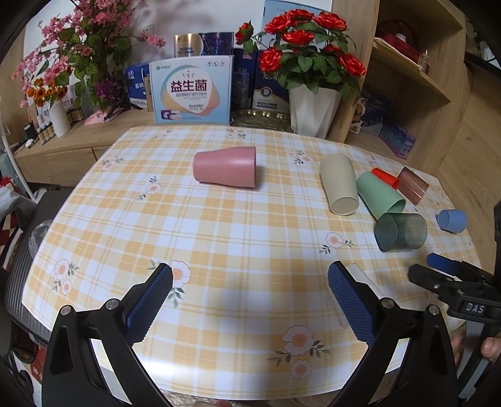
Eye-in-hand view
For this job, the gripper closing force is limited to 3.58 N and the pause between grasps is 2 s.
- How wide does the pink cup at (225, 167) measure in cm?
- 6.2 cm wide.
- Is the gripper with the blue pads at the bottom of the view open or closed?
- Open
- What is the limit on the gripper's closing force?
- The gripper's closing force is limited to 3.58 N.
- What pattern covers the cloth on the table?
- Yellow and white checks with flowers
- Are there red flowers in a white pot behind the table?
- Yes, red flowers stand in a white pot behind the table.
